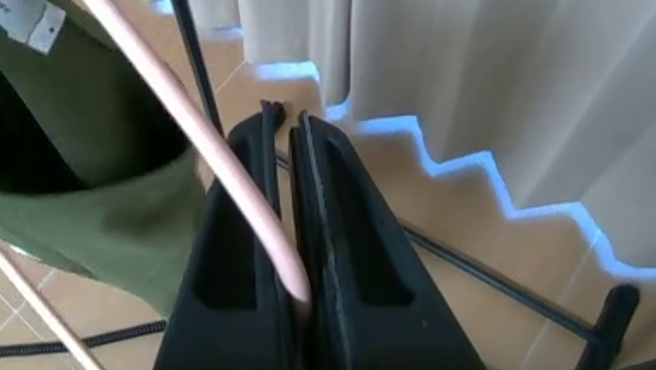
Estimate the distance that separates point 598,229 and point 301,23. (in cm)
Roughly 64.3 centimeters in a straight line.
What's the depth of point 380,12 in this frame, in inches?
Point 380,12 sits about 32.4 inches away.
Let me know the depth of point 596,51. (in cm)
Somewhere near 77.8 centimeters.
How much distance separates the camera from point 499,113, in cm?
Its depth is about 94.6 centimeters.
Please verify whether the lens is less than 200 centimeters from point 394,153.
yes
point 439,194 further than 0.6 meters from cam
yes
